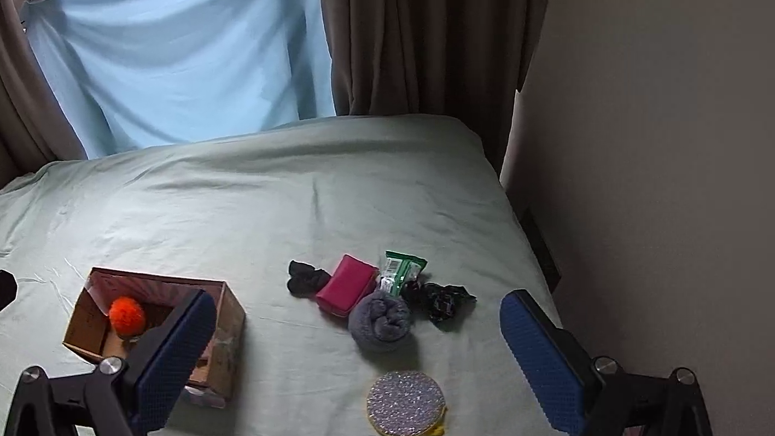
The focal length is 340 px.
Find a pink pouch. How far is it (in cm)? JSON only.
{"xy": [351, 282], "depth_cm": 51.3}
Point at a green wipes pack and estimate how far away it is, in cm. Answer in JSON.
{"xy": [400, 269], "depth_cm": 53.1}
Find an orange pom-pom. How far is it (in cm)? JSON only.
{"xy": [126, 316], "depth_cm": 44.2}
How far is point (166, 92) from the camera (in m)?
0.999
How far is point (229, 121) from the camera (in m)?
1.108
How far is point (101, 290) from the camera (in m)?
0.480
